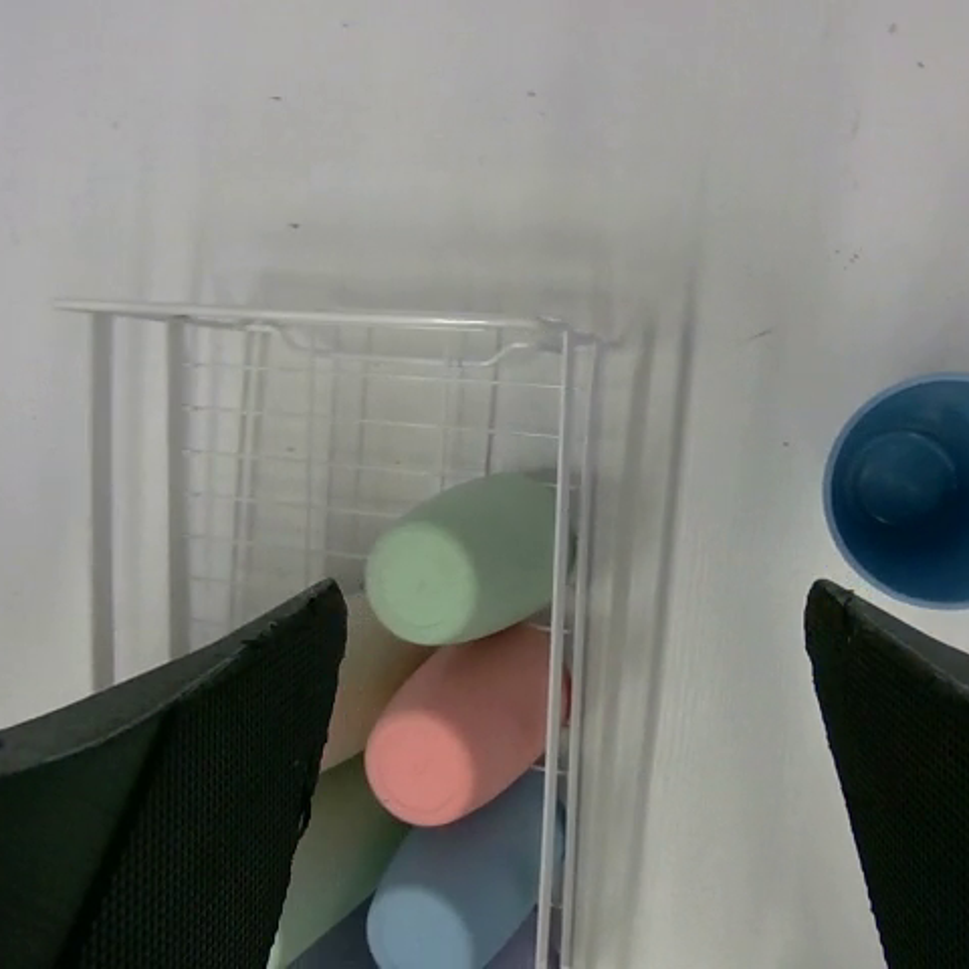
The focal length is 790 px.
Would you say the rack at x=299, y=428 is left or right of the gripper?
left
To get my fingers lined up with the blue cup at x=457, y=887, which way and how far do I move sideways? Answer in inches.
left by 2.1
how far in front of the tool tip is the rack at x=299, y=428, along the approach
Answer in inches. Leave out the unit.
10.8
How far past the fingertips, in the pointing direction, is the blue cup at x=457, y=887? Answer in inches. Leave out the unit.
0.4
